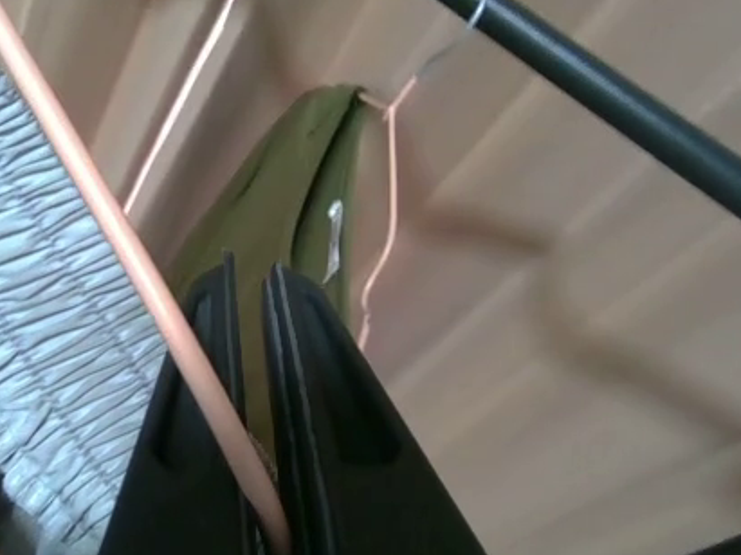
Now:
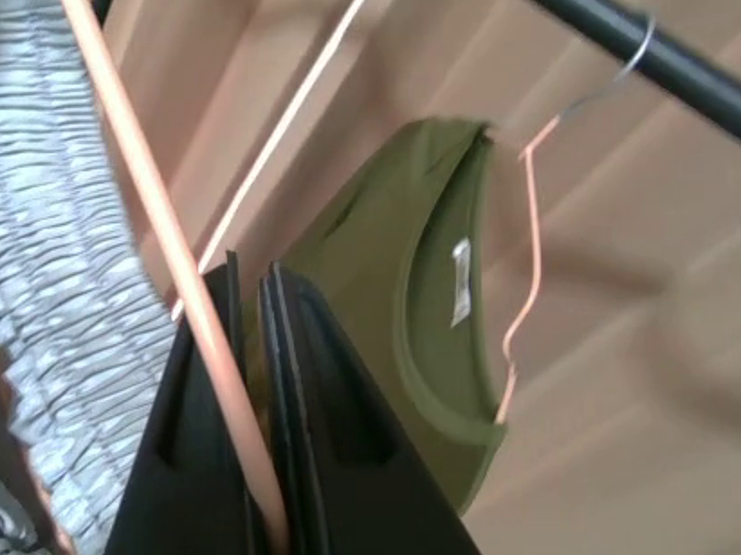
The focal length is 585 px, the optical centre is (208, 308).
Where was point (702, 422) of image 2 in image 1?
[586, 378]
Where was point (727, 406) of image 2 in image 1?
[607, 361]
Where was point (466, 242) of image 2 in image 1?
[339, 201]
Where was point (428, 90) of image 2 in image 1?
[325, 59]
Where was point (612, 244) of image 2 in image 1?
[498, 207]
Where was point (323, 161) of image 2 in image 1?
[226, 131]
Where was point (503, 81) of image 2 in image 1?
[390, 47]
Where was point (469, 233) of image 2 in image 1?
[343, 193]
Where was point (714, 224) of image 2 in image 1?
[587, 185]
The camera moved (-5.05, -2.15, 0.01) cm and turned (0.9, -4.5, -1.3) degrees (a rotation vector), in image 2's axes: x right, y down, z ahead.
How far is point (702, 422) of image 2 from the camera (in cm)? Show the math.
Same point in image 1: (586, 378)
Lens distortion: too large to triangulate
Depth ≈ 56.6 cm
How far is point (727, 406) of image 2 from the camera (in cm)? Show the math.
Same point in image 1: (607, 361)
Lens distortion: too large to triangulate
Depth ≈ 54.6 cm
